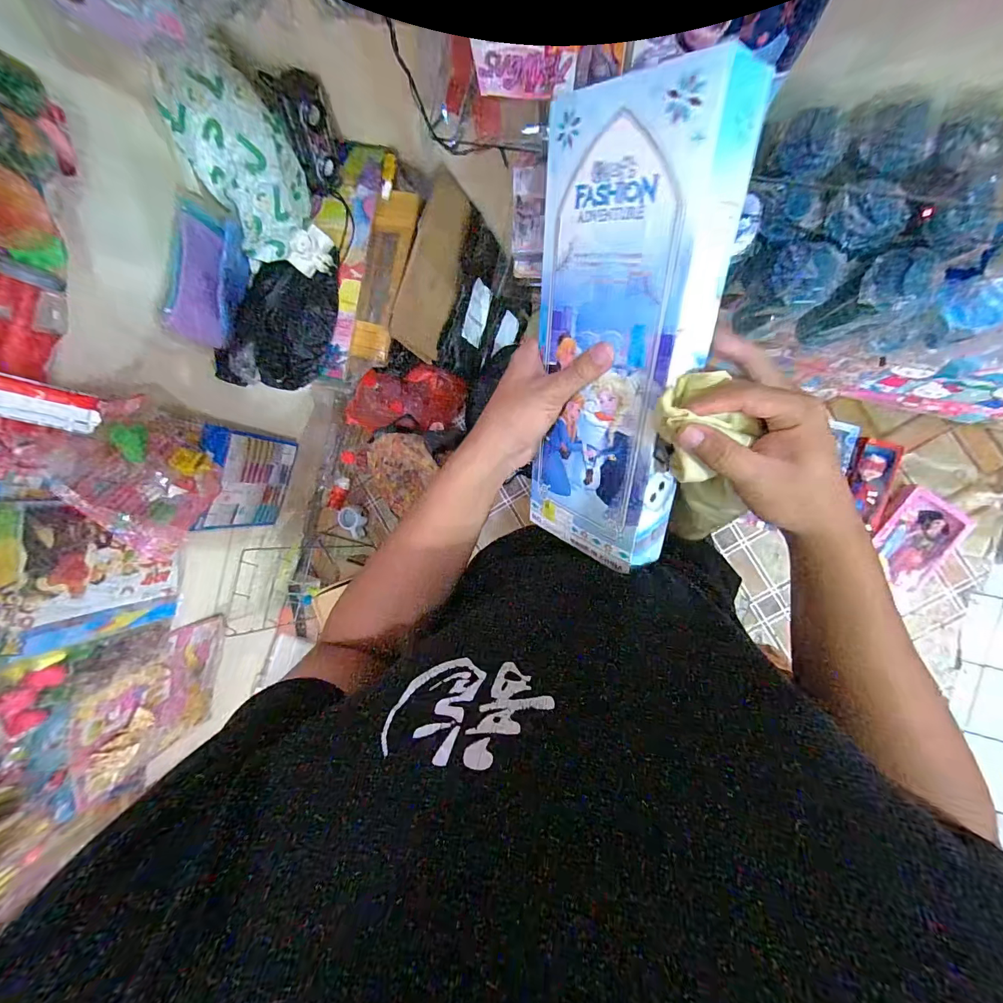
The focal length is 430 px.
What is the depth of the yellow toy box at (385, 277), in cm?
89.7
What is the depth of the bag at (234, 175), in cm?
76.1
